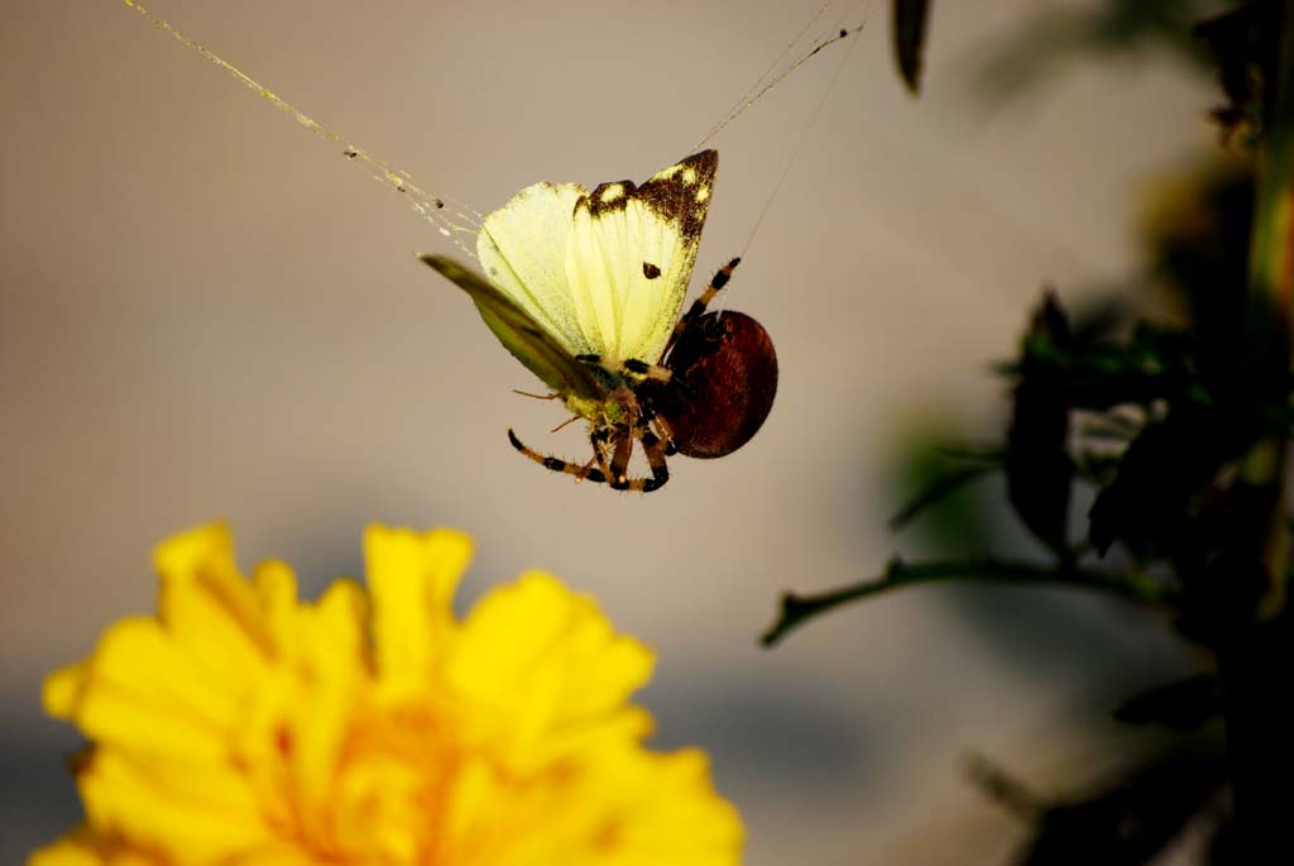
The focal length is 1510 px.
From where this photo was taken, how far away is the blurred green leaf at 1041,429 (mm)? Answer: Roughly 187 mm from the viewpoint.
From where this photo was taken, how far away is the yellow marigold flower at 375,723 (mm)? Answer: Roughly 124 mm from the viewpoint.
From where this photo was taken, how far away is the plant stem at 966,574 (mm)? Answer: Roughly 186 mm from the viewpoint.
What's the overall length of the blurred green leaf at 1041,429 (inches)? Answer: I'd say 1.2 in.
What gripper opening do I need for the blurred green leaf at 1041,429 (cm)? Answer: Best guess: 0.7 cm.
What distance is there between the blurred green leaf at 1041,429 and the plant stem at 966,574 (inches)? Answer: About 0.8 in apart.
